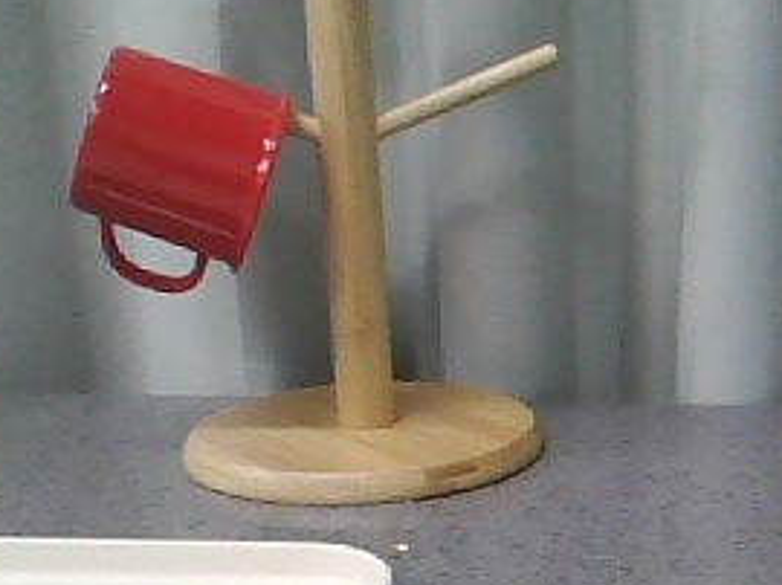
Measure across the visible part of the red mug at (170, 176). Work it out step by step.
Physical size ≈ 6.8 cm
Opposite edges: (80, 148), (262, 206)
Size in pixels = √((262 − 80)² + (206 − 148)²) = 191 px
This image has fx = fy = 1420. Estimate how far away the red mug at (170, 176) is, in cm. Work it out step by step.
Depth = focal length × physical size ÷ size in pixels = 1420 × 6.8 ÷ 191 = 50.6 cm
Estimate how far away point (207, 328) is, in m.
0.705
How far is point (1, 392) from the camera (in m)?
0.707
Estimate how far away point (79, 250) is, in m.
0.704
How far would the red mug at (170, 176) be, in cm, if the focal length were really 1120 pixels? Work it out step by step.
Depth = focal length × physical size ÷ size in pixels = 1120 × 6.8 ÷ 191 = 39.9 cm
